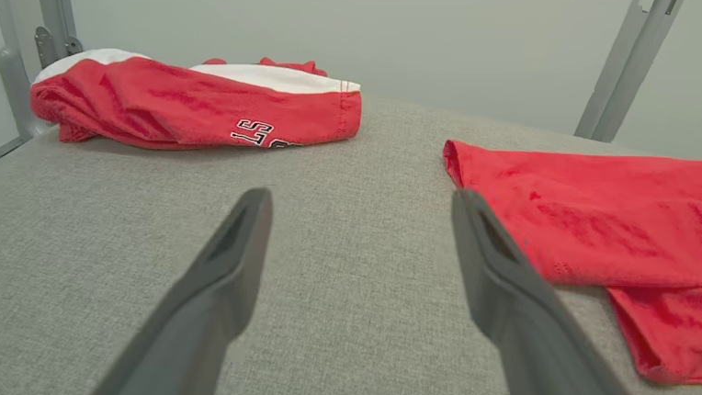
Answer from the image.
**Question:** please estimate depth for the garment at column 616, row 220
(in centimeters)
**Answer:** 28.1

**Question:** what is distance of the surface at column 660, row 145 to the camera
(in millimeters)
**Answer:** 754

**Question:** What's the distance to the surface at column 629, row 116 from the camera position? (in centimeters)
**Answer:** 73.8

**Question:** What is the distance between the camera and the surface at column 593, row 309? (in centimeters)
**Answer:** 25.9

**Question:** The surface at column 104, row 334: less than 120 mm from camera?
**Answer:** no

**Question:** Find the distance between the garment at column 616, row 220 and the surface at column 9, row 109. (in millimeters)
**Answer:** 894

